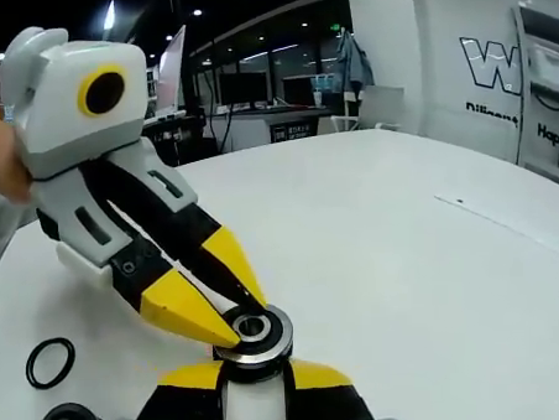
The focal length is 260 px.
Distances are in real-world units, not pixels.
the point at [135, 351] to the point at [445, 88] straight line - 2.495 m
depth reading for the point at [179, 112] - 0.587 m
Euclidean the point at [254, 135]–the point at [45, 196] - 2.093 m
